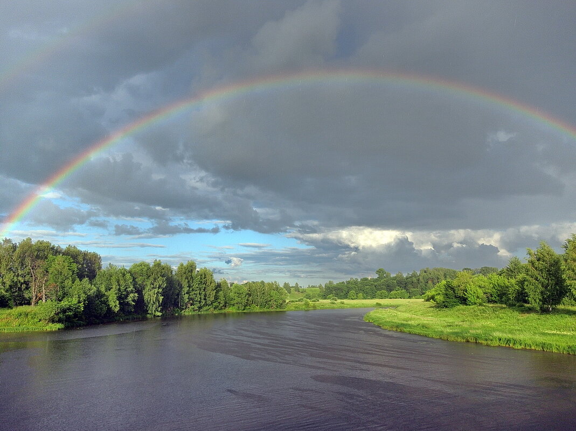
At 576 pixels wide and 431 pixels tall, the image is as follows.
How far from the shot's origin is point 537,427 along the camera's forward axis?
16844mm

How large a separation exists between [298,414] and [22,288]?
84.4 m

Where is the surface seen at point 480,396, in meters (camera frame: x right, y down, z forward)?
(11.38, 10.71, 21.56)

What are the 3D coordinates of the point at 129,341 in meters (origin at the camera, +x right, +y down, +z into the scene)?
(-20.40, 16.30, 46.94)

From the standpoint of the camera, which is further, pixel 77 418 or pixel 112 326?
pixel 112 326

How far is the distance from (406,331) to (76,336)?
48.7 metres

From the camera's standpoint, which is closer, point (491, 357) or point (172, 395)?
point (172, 395)

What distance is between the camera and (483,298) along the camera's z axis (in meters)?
72.1

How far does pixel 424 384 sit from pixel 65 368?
27.5 metres

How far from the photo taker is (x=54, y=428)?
16.8m

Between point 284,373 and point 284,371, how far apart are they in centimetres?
99

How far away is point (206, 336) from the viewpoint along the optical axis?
2100 inches

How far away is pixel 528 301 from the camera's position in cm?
6322

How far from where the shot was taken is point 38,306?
61.6 meters

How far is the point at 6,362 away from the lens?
31.9 metres

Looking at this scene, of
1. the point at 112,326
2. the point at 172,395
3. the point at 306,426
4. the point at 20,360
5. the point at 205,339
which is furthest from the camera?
the point at 112,326

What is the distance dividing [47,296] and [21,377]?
5832 centimetres

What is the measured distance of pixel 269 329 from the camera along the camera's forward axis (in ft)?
213

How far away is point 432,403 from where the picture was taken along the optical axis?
803 inches

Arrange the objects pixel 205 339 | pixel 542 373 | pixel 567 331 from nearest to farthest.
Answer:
pixel 542 373 → pixel 567 331 → pixel 205 339

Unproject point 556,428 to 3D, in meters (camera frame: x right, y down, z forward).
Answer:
(12.32, 9.80, 16.73)

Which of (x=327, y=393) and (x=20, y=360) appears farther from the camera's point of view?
(x=20, y=360)

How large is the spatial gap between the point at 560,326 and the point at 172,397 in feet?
149
